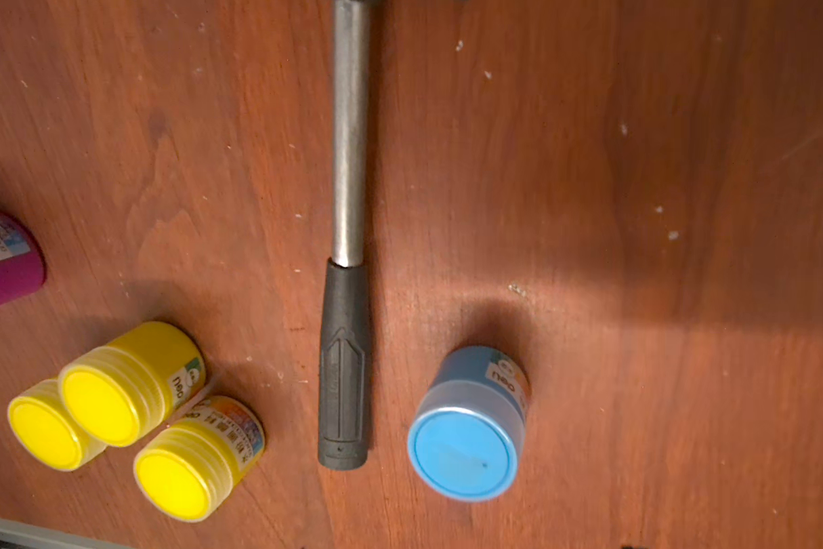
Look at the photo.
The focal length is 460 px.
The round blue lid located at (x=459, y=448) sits 12.9 centimetres from the camera.
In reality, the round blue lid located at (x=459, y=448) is 3.1 centimetres wide.
